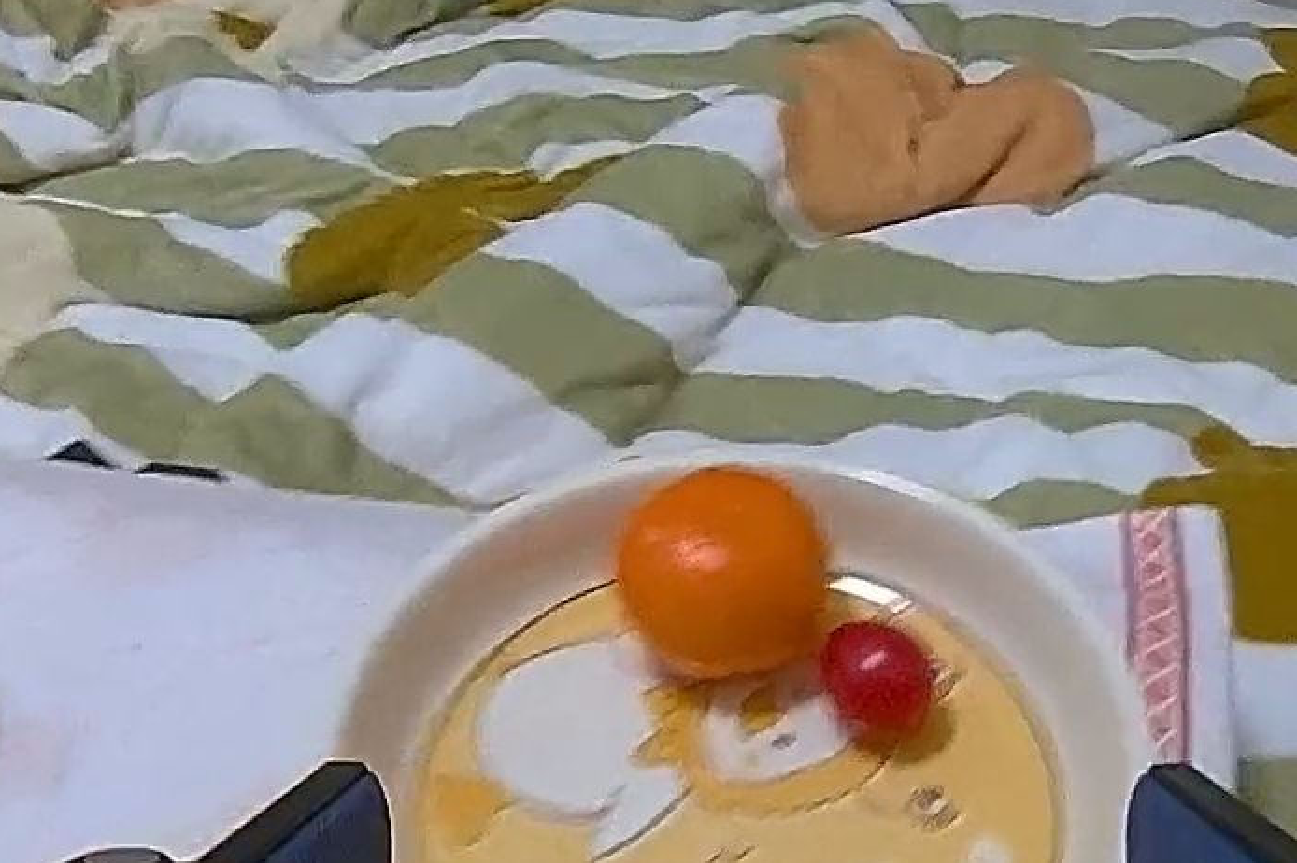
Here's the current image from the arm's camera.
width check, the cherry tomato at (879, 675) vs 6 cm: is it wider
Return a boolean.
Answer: false
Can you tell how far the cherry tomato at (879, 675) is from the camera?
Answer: roughly 33.9 cm
